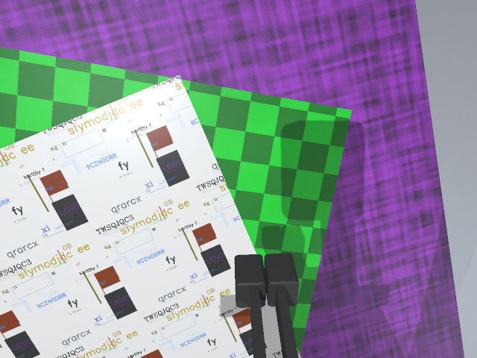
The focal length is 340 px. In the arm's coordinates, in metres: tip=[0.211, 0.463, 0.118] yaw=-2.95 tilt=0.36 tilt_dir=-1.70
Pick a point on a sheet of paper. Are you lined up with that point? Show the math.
Sheet of paper: at (123, 239)
Going straight down, the gripper lands at: (233, 203)
Offset right in the image ≈ -0.070 m
Offset up in the image ≈ -0.018 m
Image right, in the arm's axes = (cos(yaw), sin(yaw)) = (cos(-2.95), sin(-2.95)) = (-0.982, -0.190)
Image up, in the arm's axes = (-sin(yaw), cos(yaw)) = (0.190, -0.982)
Move = offset right * image right + offset up * image up = -0.070 * (-0.982, -0.190) + (-0.018) * (0.190, -0.982) = (0.065, 0.031) m
Target = tip + move = (0.211, 0.463) + (0.065, 0.031) = (0.276, 0.494) m
Distance to move = sqrt(0.065^2 + 0.031^2) = 0.072 m
Lined up (within 0.02 m)? 0.072 >= 0.02, so no
